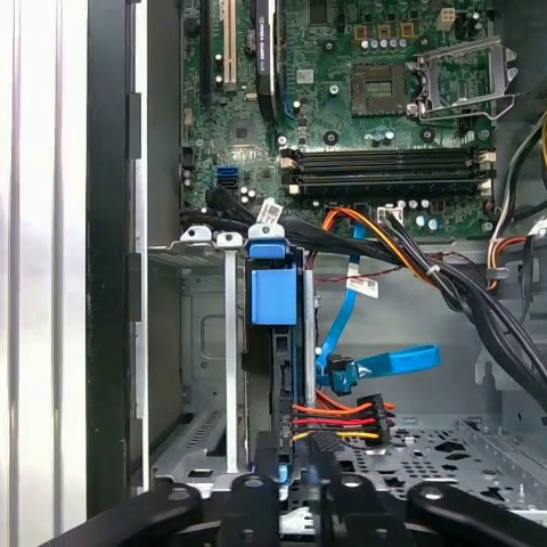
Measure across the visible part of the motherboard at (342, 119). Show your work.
Actual size ≈ 24.1 cm
Endpoints: (182, 119), (491, 119)
Apparent size = 491 − 182 = 309 px
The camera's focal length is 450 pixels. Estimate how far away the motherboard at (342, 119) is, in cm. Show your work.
Depth = focal length × actual size ÷ apparent size = 450 × 24.1 ÷ 309 = 35.1 cm
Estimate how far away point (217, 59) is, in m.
0.356
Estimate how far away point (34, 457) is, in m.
0.384
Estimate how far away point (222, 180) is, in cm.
35.6
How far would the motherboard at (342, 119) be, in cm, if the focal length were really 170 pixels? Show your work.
Depth = focal length × actual size ÷ apparent size = 170 × 24.1 ÷ 309 = 13.3 cm
